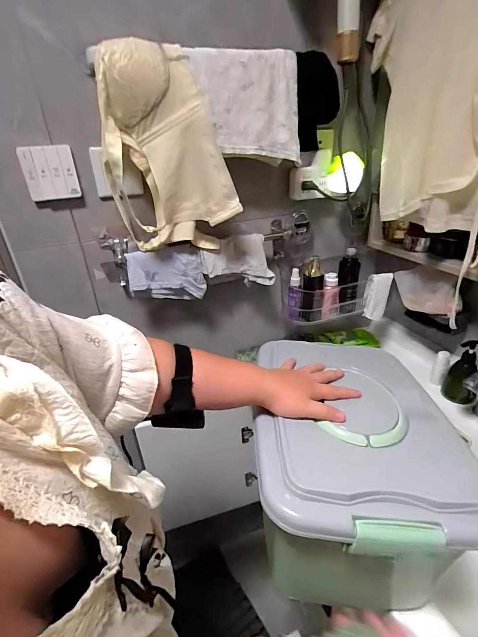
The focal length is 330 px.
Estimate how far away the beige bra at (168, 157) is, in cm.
58.2
